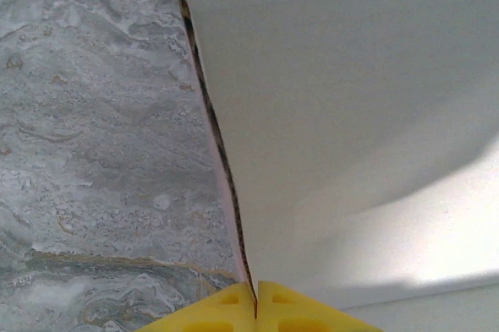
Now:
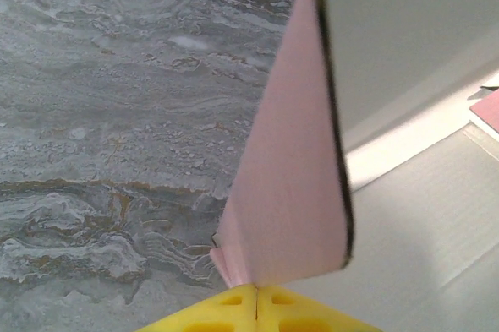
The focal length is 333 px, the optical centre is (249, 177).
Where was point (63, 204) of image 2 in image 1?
[154, 288]
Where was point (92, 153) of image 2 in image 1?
[177, 228]
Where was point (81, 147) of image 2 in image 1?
[166, 220]
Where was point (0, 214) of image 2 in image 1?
[98, 293]
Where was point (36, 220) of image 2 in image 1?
[131, 304]
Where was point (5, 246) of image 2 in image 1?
[106, 328]
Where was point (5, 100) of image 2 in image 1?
[88, 151]
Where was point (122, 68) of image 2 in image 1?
[203, 112]
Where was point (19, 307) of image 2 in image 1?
out of view
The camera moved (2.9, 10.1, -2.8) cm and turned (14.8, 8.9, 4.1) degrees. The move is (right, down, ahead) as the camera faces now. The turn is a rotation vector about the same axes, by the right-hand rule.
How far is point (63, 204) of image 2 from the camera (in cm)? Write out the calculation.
Match in image 1: (154, 288)
Lens distortion: small
Corrected for the turn = (154, 288) rotated by (-14.8, -8.9, -4.1) degrees = (90, 417)
Parallax in y = 417 - 204 = 213 px
Pixels from centre = 417 - 177 = 240 px
Depth = (focal length · move down - pixels from centre · move ahead) / parallax = (333 · 10.1 - 240 · (-2.8)) / 213 = (3363.3 - (-672)) / 213 = 4035.3 / 213 = 18.9 cm
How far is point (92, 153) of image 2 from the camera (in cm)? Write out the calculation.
Match in image 1: (177, 228)
Lens distortion: small
Corrected for the turn = (177, 228) rotated by (-14.8, -8.9, -4.1) degrees = (119, 335)
Parallax in y = 335 - 153 = 182 px
Pixels from centre = 335 - 177 = 158 px
Depth = (focal length · move down - pixels from centre · move ahead) / parallax = (333 · 10.1 - 158 · (-2.8)) / 182 = (3363.3 - (-442.4)) / 182 = 3805.7 / 182 = 20.9 cm
